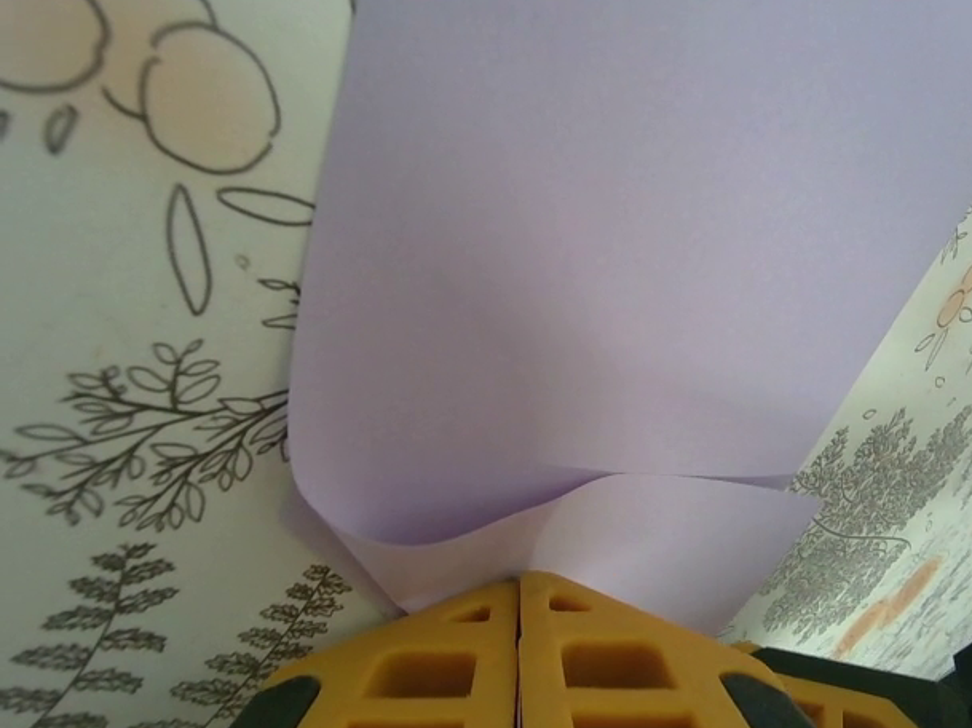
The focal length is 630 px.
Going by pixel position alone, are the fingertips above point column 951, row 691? yes
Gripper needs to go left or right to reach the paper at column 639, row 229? right
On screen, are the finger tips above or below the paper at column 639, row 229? below
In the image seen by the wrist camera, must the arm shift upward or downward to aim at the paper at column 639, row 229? up
